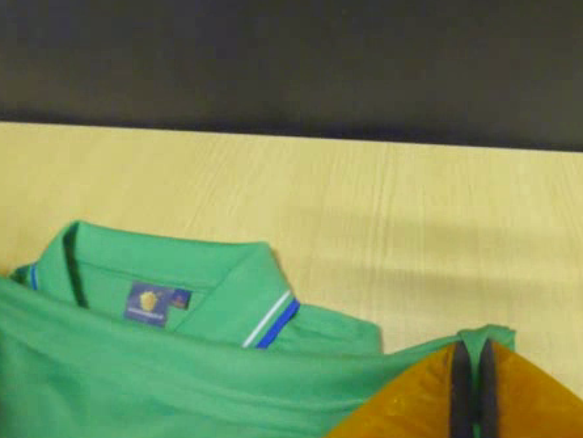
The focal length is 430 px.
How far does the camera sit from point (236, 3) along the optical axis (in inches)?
9.13

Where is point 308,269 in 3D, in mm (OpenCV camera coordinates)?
(8, 32, 236)

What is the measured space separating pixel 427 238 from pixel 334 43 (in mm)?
147

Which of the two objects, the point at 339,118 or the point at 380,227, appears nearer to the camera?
the point at 380,227

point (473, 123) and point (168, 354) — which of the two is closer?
point (168, 354)

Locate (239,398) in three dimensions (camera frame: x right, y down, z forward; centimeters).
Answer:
(-3.4, 9.5, 18.6)

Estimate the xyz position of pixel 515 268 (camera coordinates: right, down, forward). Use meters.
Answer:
(0.122, 0.034, 0.211)

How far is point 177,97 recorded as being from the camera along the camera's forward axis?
31.3 cm

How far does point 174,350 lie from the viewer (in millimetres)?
199

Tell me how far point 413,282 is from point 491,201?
8.6 centimetres

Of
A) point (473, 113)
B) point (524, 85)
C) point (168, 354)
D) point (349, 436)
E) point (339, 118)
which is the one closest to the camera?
point (349, 436)

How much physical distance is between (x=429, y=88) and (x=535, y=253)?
140mm

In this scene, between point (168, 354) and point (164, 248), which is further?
point (164, 248)

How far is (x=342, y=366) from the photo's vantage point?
0.18 m

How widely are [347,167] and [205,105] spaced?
12.6 cm

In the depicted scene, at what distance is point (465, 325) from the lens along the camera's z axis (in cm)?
19.6

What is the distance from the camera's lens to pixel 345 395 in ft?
0.58

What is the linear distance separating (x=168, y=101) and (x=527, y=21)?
10.58 inches

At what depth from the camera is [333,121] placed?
0.30 m

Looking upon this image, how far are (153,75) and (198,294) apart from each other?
0.19 metres

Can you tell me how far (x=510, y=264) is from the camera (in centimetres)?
21.2

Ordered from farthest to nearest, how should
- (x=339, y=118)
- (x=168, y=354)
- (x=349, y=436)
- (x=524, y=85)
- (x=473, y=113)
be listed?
(x=339, y=118) > (x=473, y=113) > (x=524, y=85) > (x=168, y=354) > (x=349, y=436)

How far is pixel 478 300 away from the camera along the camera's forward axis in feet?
0.67
